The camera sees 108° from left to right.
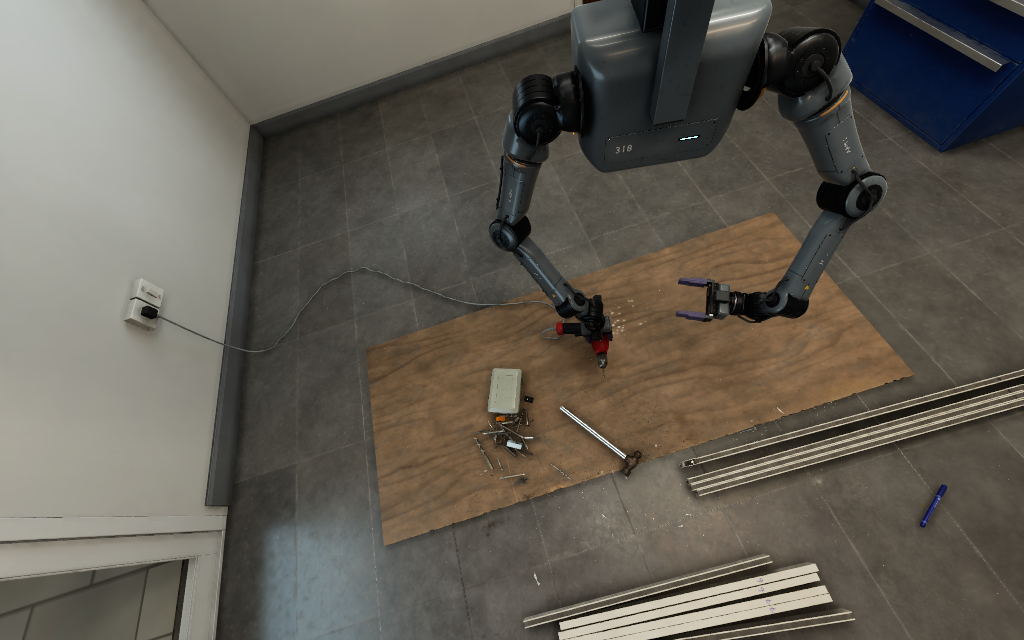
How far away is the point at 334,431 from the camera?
58.05 inches

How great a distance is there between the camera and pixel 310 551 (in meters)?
1.289

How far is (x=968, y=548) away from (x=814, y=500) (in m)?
0.356

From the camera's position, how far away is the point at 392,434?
4.654 feet

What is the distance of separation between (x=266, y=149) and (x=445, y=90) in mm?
1244

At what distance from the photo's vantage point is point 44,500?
934 mm

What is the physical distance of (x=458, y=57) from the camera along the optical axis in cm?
242.2

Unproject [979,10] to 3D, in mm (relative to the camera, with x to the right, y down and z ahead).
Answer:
(1668, -1104, 1329)

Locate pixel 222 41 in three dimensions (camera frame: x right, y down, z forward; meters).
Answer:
(-1.596, -1.535, 2.053)

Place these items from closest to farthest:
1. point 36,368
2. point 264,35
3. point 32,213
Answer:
1. point 36,368
2. point 32,213
3. point 264,35

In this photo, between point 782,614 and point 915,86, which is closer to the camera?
point 782,614

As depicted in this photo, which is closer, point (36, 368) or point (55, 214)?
point (36, 368)

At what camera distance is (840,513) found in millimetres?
1086

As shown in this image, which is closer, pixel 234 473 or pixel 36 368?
pixel 36 368

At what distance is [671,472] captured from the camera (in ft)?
3.964

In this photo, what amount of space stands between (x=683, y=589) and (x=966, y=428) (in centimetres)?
99.0

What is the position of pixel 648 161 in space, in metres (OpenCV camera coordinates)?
(0.307, -0.356, 0.837)

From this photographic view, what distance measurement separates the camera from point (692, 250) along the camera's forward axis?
1.555m

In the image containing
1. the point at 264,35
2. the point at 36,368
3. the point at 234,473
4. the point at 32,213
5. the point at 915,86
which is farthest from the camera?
the point at 264,35

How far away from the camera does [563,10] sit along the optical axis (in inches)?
93.37

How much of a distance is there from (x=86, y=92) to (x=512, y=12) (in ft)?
6.951

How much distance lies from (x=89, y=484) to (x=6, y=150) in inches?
39.66

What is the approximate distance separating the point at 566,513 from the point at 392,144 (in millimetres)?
2177
